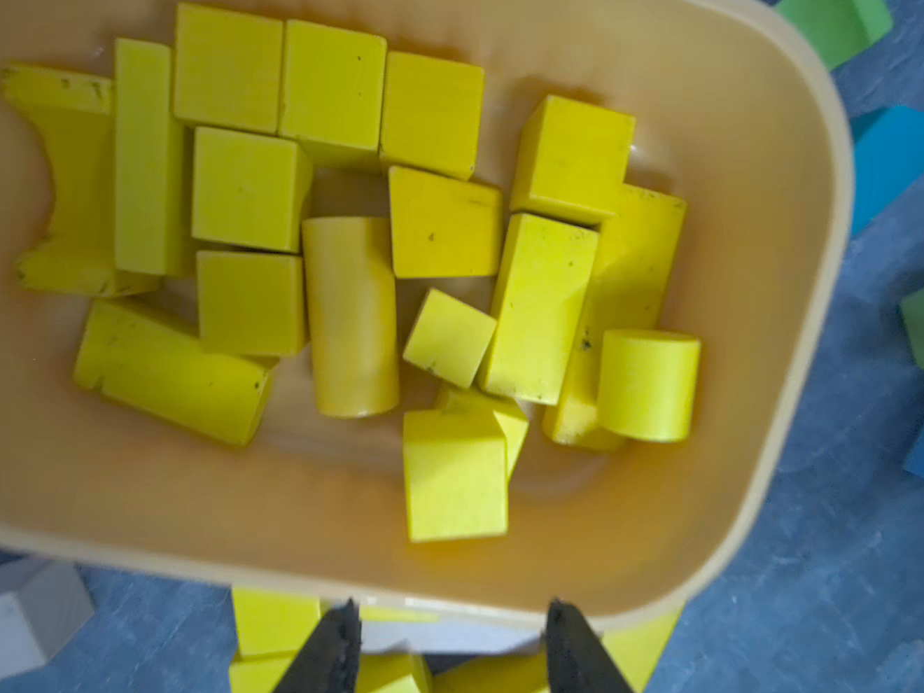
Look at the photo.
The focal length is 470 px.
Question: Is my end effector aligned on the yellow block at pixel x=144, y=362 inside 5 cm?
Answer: No

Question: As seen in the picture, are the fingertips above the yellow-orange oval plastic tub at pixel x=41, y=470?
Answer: No.

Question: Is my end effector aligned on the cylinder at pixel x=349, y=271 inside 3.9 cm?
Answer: No

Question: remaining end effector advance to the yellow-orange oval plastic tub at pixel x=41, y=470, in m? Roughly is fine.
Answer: The yellow-orange oval plastic tub at pixel x=41, y=470 is 0.05 m ahead.

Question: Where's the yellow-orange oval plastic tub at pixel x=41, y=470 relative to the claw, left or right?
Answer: The answer is left.

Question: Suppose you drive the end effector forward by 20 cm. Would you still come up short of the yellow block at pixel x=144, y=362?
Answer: No

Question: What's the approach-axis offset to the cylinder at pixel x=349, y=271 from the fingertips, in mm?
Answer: 84 mm along the approach axis.

